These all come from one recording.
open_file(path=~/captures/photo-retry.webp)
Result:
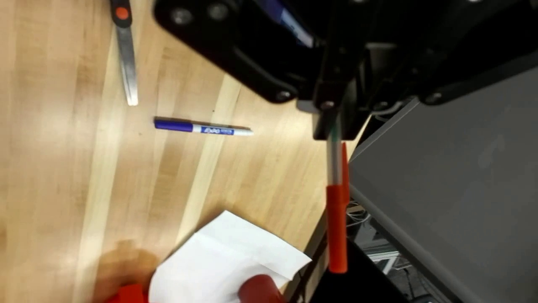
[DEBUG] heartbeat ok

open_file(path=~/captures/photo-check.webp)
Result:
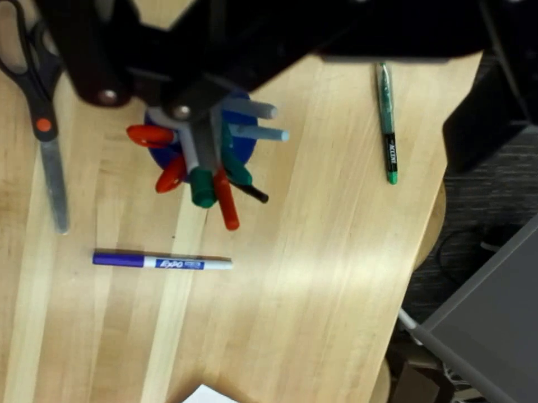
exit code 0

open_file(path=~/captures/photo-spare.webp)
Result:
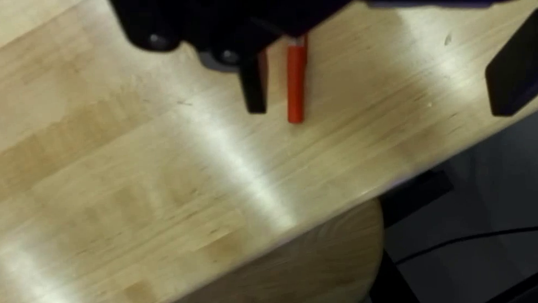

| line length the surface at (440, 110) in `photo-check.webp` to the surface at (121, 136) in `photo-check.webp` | 275 mm |
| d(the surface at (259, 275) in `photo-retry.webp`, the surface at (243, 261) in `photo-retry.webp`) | 41 mm |
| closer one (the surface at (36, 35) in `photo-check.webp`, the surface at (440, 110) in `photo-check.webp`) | the surface at (36, 35) in `photo-check.webp` |
